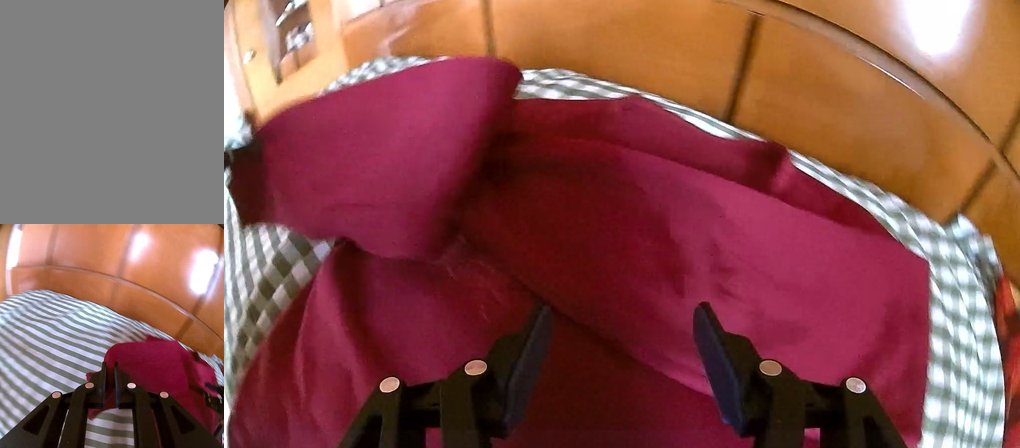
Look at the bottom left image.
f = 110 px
Compute the depth difference, the spot at <83, 272> minus the green-and-white striped bed cover at <39, 336>. Measure in millimetres. Digits only. 152
From the camera, how far is the spot at <132, 399> (millimetres)? Digits only. 63
The spot at <199, 347> and the spot at <89, 361>: which of them is farther from the lens? spot at <199, 347>
From the camera, how far is the spot at <32, 300> (millimetres)? Digits only. 344
depth from camera for the spot at <79, 363>
Measure in millimetres. Digits only. 233
Compute the norm of the vector from the green-and-white striped bed cover at <39, 336> to the spot at <79, 363>. Measure in millimetres. Digits only. 141
